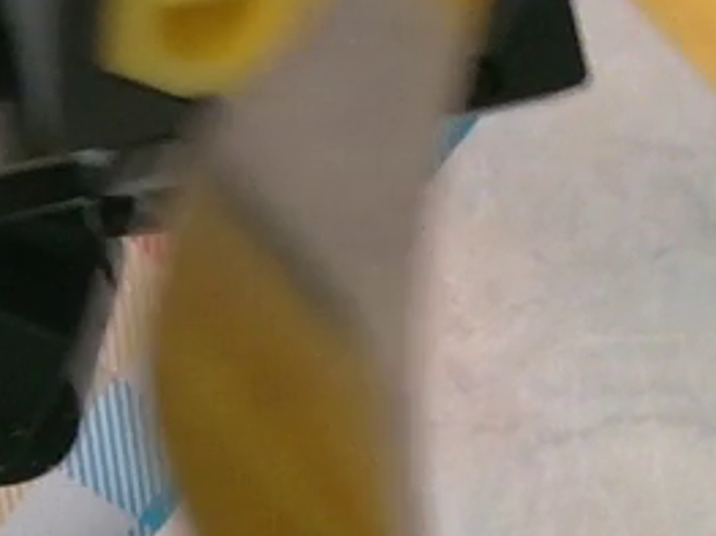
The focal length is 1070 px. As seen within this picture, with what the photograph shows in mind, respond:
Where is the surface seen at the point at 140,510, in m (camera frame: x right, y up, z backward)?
(-0.172, -0.191, -0.823)

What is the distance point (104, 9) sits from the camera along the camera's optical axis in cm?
8.3

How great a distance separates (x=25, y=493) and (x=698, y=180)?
52.3cm

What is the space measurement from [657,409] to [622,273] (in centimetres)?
9.7

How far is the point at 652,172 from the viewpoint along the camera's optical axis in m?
0.593

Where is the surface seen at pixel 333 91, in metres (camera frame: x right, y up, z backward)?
(-0.002, 0.015, -0.093)

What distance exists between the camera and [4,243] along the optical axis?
0.229m

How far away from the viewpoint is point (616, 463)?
0.481 meters

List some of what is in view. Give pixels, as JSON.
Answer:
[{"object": "key", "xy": [262, 423]}]

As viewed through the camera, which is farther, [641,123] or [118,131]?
[641,123]

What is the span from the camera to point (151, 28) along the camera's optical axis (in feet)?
0.284

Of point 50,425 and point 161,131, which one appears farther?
point 50,425

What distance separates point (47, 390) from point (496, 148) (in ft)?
1.763

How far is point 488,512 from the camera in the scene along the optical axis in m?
0.522

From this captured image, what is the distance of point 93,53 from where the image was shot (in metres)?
0.087

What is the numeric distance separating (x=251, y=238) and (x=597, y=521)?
406 millimetres

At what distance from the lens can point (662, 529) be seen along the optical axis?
442mm

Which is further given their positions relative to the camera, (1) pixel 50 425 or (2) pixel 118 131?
(1) pixel 50 425
